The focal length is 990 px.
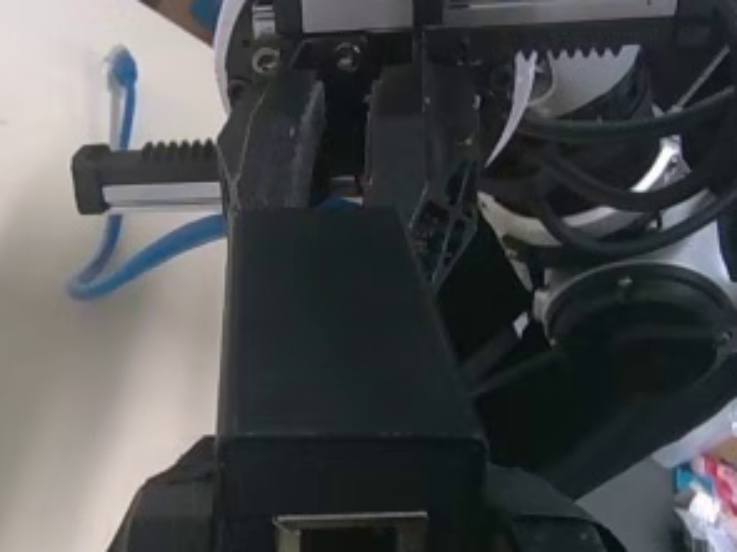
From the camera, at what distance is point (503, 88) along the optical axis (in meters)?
0.202

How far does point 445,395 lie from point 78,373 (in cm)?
25.7

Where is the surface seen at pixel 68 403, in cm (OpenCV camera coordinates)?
(-9.5, 4.0, 30.2)

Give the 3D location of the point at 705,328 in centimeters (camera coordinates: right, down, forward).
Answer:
(11.2, 1.9, 34.6)

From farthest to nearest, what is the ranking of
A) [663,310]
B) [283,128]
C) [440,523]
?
1. [663,310]
2. [283,128]
3. [440,523]

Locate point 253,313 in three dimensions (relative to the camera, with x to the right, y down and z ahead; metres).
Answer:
(-0.011, 0.004, 0.095)

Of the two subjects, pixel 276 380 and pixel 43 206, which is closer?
pixel 276 380

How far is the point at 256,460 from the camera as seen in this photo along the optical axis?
7.5cm

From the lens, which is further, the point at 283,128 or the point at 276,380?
the point at 283,128

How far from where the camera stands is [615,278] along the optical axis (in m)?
0.345

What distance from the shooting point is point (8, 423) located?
280 mm

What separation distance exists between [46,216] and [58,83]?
120 millimetres

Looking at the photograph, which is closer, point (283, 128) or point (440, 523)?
point (440, 523)

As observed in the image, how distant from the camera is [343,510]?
0.077 metres

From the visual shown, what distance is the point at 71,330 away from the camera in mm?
331

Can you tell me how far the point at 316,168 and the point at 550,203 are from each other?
0.155m

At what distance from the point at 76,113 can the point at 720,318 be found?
29.3 cm

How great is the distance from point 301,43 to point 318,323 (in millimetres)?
102

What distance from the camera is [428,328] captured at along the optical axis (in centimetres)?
9.3

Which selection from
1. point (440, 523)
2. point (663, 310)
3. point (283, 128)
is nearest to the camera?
point (440, 523)

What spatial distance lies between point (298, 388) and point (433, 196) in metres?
0.082

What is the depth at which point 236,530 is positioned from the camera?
76 millimetres

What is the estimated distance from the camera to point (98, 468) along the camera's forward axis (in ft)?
0.948
